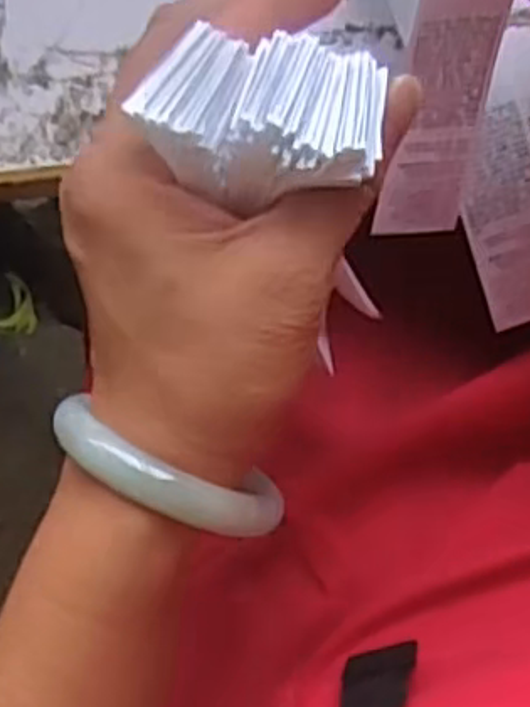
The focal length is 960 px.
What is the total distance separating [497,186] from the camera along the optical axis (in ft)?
1.080

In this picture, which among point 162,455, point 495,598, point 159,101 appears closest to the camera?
point 159,101

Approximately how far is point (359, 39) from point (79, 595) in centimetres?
20.1

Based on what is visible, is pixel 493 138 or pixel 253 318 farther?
pixel 493 138

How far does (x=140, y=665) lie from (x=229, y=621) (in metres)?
0.073

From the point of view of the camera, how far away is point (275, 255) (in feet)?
0.785

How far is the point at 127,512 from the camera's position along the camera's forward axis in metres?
0.255

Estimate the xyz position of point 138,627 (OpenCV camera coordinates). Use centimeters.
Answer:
(-3.6, 7.8, 26.9)

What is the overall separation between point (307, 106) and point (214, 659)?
20.8 cm

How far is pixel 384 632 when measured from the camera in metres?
0.319

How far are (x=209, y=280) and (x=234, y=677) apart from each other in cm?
17.1

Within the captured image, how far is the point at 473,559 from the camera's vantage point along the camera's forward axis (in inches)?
12.74

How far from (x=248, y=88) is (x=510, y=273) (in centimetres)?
14.5

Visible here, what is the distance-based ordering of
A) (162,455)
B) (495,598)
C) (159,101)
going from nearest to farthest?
(159,101) < (162,455) < (495,598)

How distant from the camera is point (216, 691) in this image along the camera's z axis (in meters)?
0.344

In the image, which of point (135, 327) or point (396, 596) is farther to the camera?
point (396, 596)

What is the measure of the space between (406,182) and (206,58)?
10.4 centimetres

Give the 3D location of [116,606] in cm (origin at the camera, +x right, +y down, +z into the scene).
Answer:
(-4.1, 7.0, 26.1)

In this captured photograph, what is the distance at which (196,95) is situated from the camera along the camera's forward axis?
0.750ft

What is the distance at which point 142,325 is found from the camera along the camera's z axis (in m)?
0.242

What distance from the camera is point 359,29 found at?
329 mm

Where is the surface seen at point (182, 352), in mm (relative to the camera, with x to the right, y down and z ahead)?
(-20, 0, 242)

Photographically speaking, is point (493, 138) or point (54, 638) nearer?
point (54, 638)
